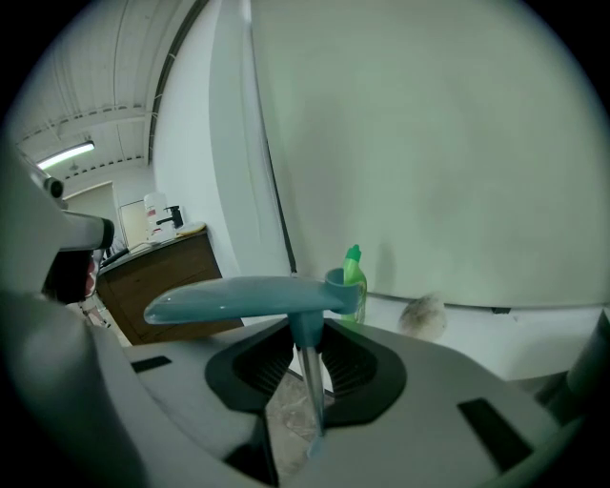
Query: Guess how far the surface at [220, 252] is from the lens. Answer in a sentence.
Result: It's roughly 501 mm from the lens.
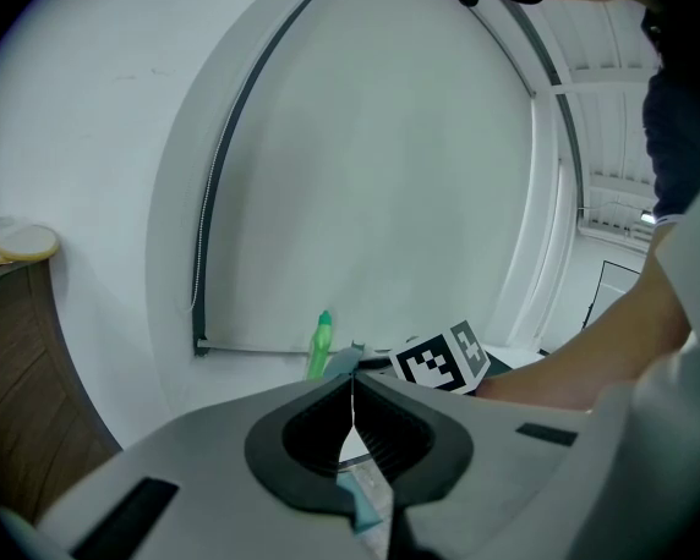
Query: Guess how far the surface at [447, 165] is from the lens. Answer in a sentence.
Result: It's roughly 569 mm from the lens.
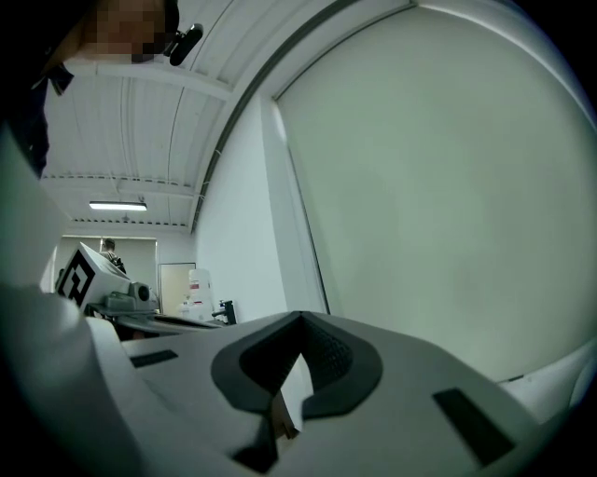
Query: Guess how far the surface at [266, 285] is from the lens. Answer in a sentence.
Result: It's roughly 595 mm from the lens.
